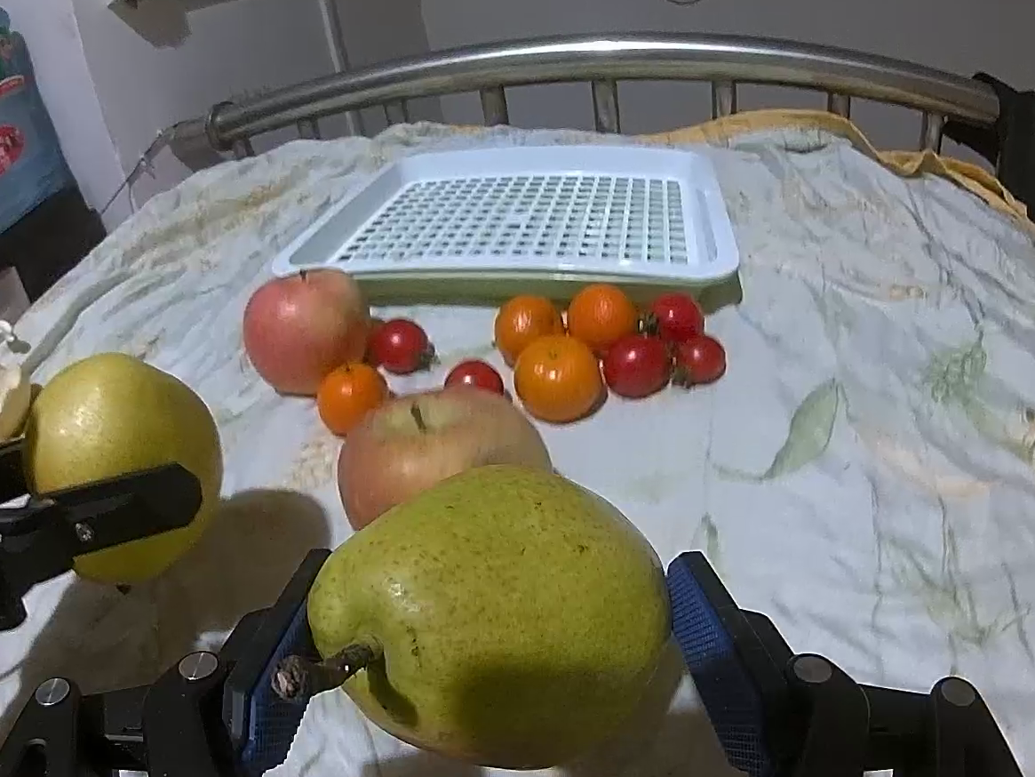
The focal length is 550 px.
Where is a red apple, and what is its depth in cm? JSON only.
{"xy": [417, 439], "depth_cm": 17.1}
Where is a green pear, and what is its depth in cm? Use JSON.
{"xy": [502, 607], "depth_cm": 8.2}
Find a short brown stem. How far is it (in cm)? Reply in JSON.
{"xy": [299, 676], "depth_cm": 6.8}
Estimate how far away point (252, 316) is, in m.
0.276
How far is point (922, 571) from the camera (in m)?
0.163
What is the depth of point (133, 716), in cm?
6.0
